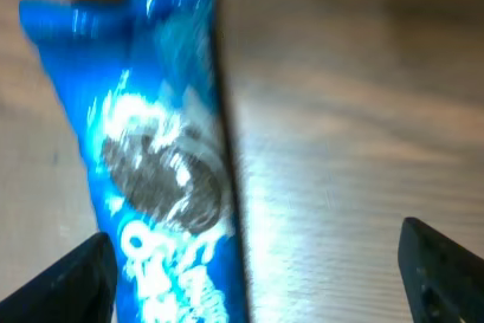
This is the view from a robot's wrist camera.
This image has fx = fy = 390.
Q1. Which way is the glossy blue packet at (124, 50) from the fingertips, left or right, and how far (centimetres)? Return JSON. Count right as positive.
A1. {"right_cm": -3.8}

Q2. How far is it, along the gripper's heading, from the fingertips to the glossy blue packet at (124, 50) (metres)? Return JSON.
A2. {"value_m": 0.045}

